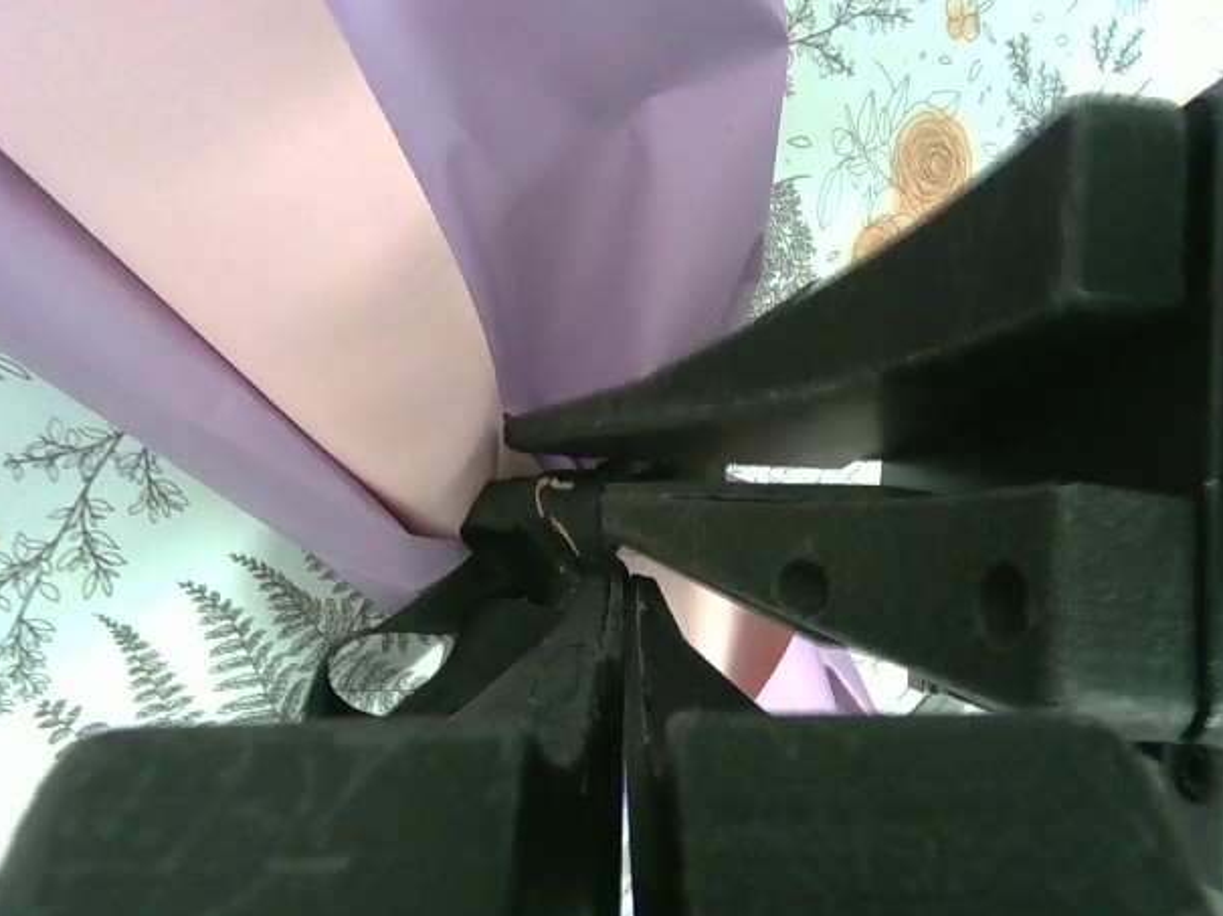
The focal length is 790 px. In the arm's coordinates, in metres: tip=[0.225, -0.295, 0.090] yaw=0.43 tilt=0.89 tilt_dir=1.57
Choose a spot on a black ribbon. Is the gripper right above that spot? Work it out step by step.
Black ribbon: at (508, 551)
Spot straight below the gripper: (623, 586)
Error right in the picture ~ -0.017 m
Error up in the picture ~ 0.006 m
Picture right, in the arm's axes = (cos(yaw), sin(yaw)) = (cos(0.43), sin(0.43)) = (0.909, 0.417)
Picture up, in the arm's axes = (-sin(yaw), cos(yaw)) = (-0.417, 0.909)
Move = error right * picture right + error up * picture up = -0.017 * (0.909, 0.417) + 0.006 * (-0.417, 0.909) = (-0.018, -0.002) m
Target = tip + move = (0.225, -0.295) + (-0.018, -0.002) = (0.207, -0.297) m
Distance to move = sqrt((-0.018)**2 + (-0.002)**2) = 0.018 m
Lined up (within 0.02 m)? 0.018 < 0.02, so yes
